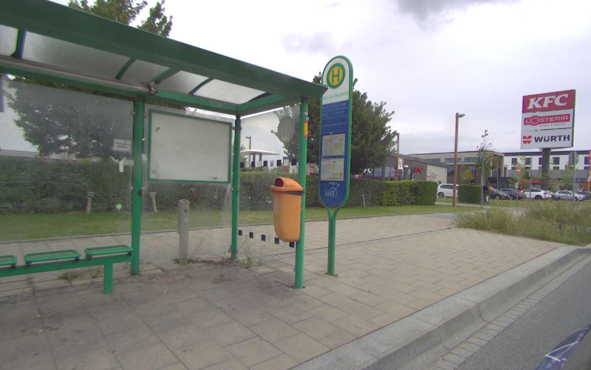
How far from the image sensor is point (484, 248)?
718cm

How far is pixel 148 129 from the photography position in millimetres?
4360

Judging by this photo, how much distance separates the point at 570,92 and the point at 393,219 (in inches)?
2942

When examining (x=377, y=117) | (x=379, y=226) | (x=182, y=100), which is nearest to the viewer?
(x=182, y=100)

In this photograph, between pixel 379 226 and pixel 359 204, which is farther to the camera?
pixel 359 204

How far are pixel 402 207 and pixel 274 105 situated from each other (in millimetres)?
13056

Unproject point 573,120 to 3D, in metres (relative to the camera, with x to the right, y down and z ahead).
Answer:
(51.82, -11.57, 65.34)

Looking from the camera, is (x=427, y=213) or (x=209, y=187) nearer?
(x=209, y=187)

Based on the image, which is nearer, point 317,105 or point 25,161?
point 317,105

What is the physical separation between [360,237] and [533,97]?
3117 inches

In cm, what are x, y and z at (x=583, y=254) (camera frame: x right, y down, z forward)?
(654, 152, 795)

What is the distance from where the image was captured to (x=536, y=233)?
9.57 meters

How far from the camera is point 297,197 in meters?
3.99

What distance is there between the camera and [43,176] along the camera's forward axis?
8.69 metres

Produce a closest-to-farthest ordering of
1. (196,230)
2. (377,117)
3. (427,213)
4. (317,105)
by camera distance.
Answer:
(317,105), (196,230), (427,213), (377,117)

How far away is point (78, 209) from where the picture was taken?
955 centimetres

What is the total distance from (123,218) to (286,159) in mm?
5826

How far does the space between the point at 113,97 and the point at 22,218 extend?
18.7 ft

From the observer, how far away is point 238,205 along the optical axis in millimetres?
5277

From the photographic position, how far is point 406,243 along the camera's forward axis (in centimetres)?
735

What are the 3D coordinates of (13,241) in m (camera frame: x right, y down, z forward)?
(-4.70, 0.90, 5.48)

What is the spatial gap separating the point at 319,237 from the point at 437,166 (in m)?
68.0

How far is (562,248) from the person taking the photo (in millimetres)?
7719
